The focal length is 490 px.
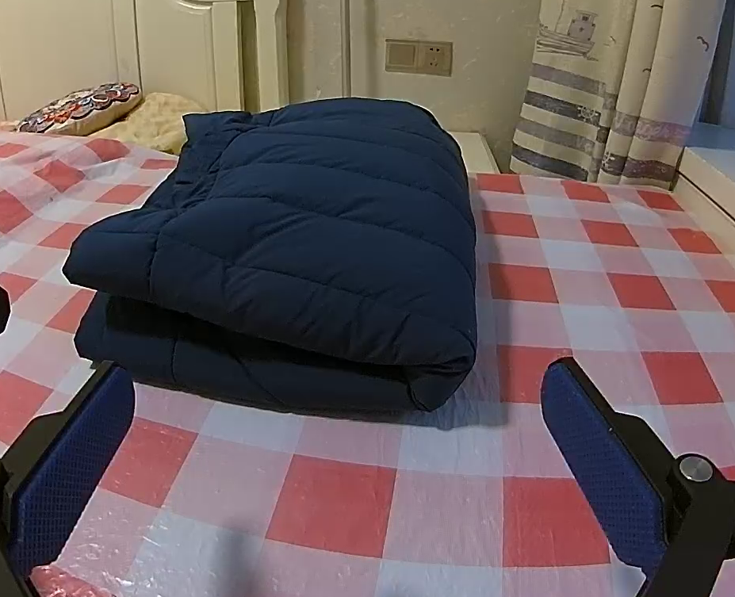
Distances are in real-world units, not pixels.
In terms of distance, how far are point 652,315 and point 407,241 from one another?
0.242 meters

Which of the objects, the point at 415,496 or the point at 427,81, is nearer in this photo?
the point at 415,496

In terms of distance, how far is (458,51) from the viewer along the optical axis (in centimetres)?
114.7

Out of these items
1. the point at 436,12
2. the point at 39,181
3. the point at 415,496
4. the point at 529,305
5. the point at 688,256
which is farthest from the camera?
the point at 436,12

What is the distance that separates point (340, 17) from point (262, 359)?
1141mm

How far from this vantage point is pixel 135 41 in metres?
1.142

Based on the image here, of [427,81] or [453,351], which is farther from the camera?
[427,81]

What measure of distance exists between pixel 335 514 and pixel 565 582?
0.121 meters

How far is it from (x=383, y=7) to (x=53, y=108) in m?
0.934

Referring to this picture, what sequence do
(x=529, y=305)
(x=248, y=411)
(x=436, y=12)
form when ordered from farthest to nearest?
(x=436, y=12)
(x=529, y=305)
(x=248, y=411)

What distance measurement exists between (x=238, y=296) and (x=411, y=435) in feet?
0.413

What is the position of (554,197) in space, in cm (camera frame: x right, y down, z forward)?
(22.9, -11.7, 55.4)

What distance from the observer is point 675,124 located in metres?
0.531

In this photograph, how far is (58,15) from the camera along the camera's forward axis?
109.2 centimetres

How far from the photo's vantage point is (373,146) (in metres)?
0.350

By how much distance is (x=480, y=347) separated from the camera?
33.9 centimetres

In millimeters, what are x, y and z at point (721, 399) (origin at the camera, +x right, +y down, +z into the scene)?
(255, 82, 280)

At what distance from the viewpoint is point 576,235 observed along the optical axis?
475 mm

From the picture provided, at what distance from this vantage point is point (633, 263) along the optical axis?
17.02 inches

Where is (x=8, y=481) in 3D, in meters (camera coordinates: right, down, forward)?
(-0.061, 0.035, 0.064)

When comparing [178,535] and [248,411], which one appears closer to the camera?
[178,535]

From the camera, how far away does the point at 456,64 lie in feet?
3.836

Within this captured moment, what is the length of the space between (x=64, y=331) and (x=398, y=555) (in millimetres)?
293
